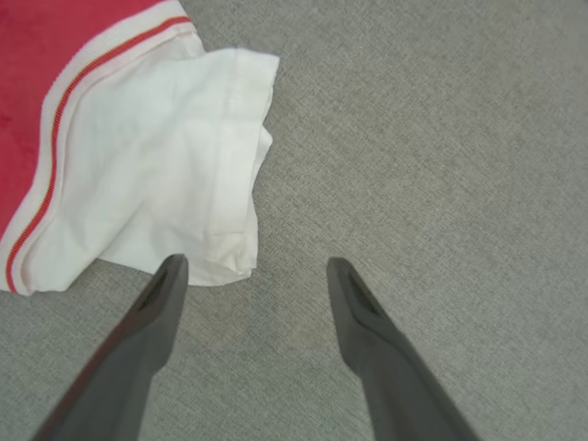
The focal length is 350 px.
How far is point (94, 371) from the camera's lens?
0.059 metres

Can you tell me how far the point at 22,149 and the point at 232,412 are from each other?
15.8 centimetres

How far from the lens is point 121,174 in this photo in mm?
140

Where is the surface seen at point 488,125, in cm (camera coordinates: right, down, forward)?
(10.8, -5.3, 21.2)

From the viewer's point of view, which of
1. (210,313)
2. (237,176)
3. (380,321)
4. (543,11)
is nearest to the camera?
(380,321)

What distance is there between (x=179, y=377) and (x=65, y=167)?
111 millimetres

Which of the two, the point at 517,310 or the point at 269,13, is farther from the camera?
the point at 517,310

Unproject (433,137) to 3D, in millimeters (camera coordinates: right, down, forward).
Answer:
(74, -44, 201)

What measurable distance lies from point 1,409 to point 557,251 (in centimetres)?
30.9

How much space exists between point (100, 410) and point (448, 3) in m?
0.257

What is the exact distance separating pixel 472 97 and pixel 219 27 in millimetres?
144

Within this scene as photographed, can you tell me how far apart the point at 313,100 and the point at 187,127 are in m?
0.074

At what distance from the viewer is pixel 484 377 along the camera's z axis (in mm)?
198

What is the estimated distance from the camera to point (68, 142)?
14.0 centimetres

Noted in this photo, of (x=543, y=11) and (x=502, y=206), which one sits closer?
(x=502, y=206)

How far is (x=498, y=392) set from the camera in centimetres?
20.0

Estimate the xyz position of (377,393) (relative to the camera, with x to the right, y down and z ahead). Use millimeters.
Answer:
(17, 35, 73)

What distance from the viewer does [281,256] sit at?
17.4 cm

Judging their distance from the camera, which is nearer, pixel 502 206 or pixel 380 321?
pixel 380 321

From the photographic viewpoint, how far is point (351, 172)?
0.186 m

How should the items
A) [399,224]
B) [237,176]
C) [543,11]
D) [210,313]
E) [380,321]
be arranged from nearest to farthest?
1. [380,321]
2. [237,176]
3. [210,313]
4. [399,224]
5. [543,11]

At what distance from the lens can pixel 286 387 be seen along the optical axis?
171 millimetres

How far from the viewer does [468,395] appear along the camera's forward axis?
195 millimetres
